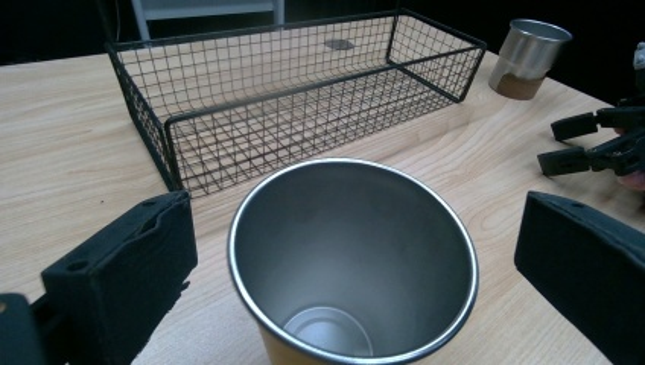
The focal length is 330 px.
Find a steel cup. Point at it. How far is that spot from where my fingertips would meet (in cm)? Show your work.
Where the fingertips would meet: pixel (350, 204), depth ~ 11.4 cm
Steel cup: pixel (353, 257), depth ~ 17.6 cm
Ahead = object depth - fingertip depth = 17.6 - 11.4 = 6.2 cm
Right of the fingertips ~ 0.7 cm
Down from the fingertips ~ 3.2 cm
Total distance = sqrt(ahead**2 + right**2 + down**2) = sqrt(6.2**2 + 0.7**2 + 3.2**2) = 7.0 cm
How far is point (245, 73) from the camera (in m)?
0.435
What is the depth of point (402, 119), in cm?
38.8
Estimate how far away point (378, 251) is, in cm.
16.7
